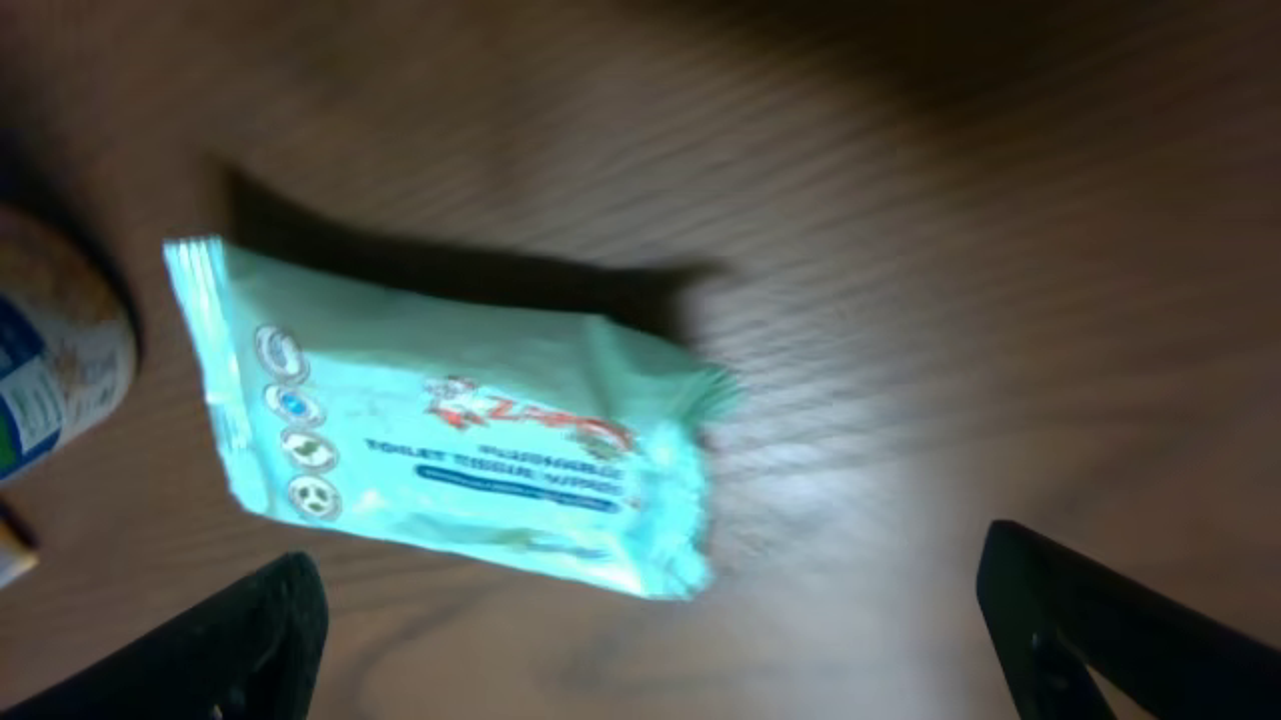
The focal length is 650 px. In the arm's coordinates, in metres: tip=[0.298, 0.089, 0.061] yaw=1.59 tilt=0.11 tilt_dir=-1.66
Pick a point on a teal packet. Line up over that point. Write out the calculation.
Teal packet: pixel (447, 427)
Going straight down, the gripper lands at: (660, 428)
Error right in the image ≈ -0.048 m
Error up in the image ≈ -0.003 m
Image right, in the arm's axes = (cos(yaw), sin(yaw)) = (cos(1.59), sin(1.59)) = (-0.019, 1.000)
Image up, in the arm's axes = (-sin(yaw), cos(yaw)) = (-1.000, -0.019)
Move = error right * image right + error up * image up = -0.048 * (-0.019, 1.000) + (-0.003) * (-1.000, -0.019) = (0.004, -0.048) m
New position = tip + move = (0.298, 0.089) + (0.004, -0.048) = (0.302, 0.041) m
Length of the move = sqrt(0.004^2 + (-0.048)^2) = 0.048 m
Lined up already (within 0.02 m)? 0.048 >= 0.02, so no
